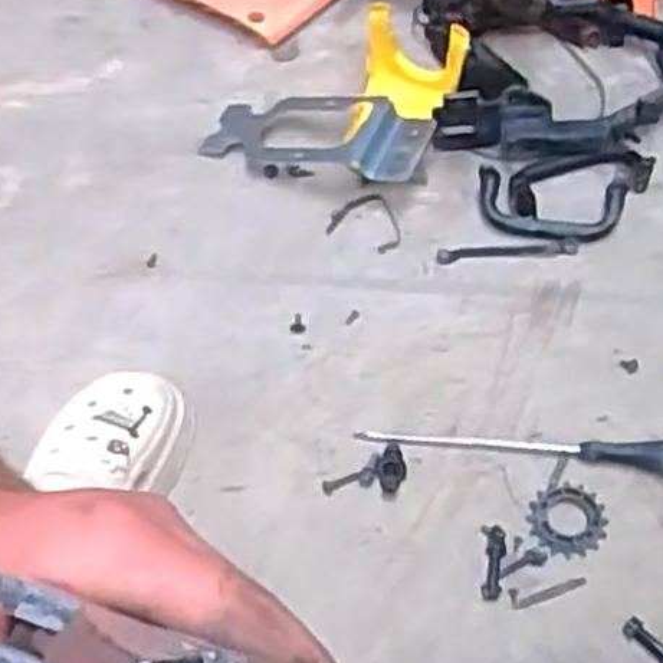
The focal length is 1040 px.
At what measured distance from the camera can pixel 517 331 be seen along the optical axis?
38.59 inches

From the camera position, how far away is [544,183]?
3.539 feet

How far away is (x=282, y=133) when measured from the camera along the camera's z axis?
3.762ft

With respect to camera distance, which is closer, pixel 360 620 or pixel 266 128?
pixel 360 620

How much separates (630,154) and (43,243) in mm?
612

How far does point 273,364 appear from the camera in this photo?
98.3 cm

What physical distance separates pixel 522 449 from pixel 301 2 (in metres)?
0.66

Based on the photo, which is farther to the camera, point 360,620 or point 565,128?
point 565,128

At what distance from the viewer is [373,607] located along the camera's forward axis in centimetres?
84.0

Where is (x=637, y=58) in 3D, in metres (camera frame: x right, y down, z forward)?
(0.350, -0.312, 1.172)

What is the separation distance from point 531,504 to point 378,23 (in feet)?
1.89

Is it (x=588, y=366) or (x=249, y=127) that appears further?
(x=249, y=127)

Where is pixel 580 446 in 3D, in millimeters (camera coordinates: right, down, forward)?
(218, 101, 896)

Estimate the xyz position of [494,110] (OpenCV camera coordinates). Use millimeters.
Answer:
(169, -230, 1074)

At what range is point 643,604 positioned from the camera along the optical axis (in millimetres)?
817

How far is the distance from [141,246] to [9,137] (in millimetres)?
234

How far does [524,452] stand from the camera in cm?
90.4

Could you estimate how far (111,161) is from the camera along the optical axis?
1.15 m

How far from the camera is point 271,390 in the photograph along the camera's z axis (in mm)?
967

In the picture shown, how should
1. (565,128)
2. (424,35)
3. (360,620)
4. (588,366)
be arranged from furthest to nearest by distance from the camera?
(424,35)
(565,128)
(588,366)
(360,620)

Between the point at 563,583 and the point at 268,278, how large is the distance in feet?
1.34

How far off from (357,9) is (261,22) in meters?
0.12

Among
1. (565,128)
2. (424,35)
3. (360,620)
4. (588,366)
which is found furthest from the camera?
(424,35)
